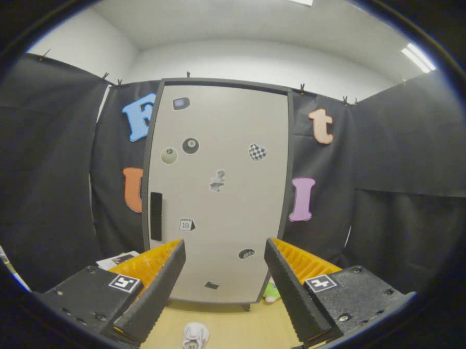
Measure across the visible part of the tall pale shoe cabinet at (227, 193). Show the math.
Physical span ≈ 33.9 cm
Edges: (147, 186), (285, 198)
Apparent span = √((285 - 147)² + (198 - 186)²) = 139 px
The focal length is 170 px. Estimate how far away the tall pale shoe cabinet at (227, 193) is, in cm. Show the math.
Depth = focal length × physical span / apparent span = 170 × 33.9 / 139 = 41.5 cm
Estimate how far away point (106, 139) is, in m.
0.959
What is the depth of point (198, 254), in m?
0.394
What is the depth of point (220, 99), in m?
0.392
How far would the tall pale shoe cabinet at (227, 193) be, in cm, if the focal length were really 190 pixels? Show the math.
Depth = focal length × physical span / apparent span = 190 × 33.9 / 139 = 46.3 cm
